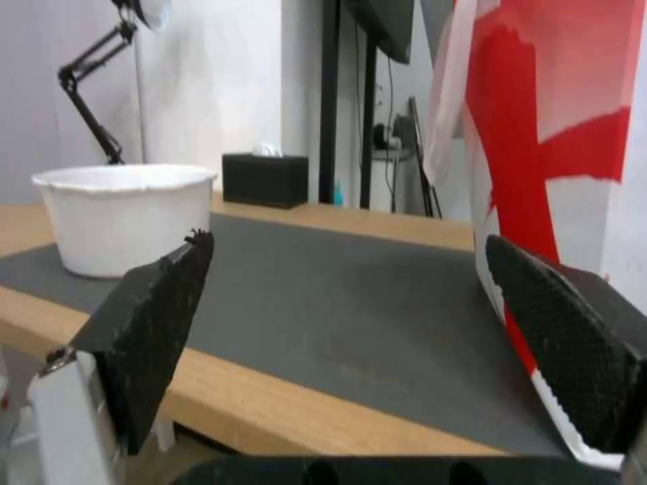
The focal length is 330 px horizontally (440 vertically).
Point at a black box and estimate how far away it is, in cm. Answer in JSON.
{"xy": [263, 180], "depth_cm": 84.6}
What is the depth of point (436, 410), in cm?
25.6
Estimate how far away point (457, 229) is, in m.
0.720
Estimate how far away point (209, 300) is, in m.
0.394
